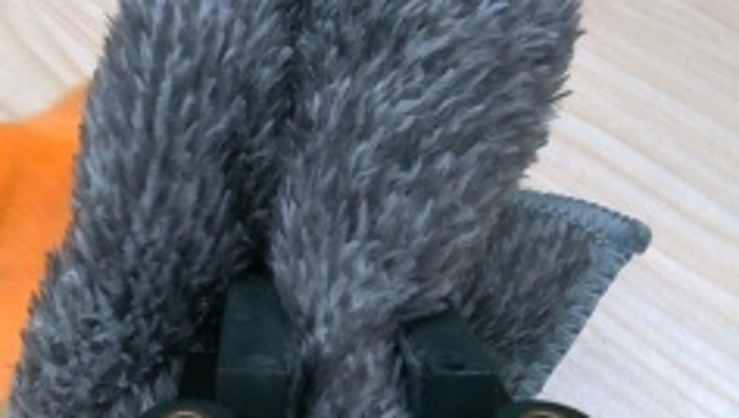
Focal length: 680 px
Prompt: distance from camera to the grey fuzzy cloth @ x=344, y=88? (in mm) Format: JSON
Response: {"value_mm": 86}

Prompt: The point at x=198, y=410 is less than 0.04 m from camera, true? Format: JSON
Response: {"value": false}

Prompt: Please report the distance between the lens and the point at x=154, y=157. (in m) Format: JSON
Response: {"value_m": 0.084}

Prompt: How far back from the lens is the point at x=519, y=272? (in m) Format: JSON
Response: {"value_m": 0.119}

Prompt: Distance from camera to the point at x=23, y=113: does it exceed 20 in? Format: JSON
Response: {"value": false}

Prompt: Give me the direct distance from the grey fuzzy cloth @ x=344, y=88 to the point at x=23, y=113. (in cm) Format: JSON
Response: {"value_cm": 21.0}

